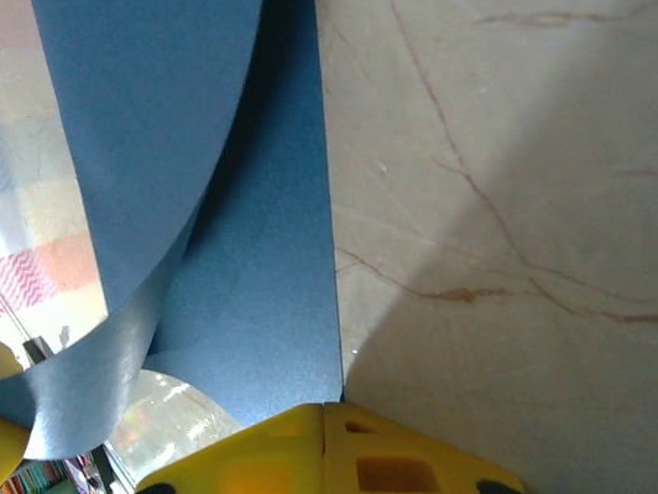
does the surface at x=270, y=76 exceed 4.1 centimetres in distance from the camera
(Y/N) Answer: Y
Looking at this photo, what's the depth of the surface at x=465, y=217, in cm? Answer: Looks like 5.6 centimetres.
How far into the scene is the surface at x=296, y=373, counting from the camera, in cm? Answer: I'd say 9.7 centimetres.
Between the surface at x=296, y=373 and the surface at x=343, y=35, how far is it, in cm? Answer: Around 6.4 centimetres.
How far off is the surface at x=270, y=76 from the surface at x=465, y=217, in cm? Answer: Close to 3.6 centimetres.
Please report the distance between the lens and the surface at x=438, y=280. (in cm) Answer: The depth is 6.3 centimetres.
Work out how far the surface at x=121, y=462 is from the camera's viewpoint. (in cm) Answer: I'd estimate 32.6 centimetres.
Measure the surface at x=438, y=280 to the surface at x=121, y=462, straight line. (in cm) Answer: Looks like 33.7 centimetres.
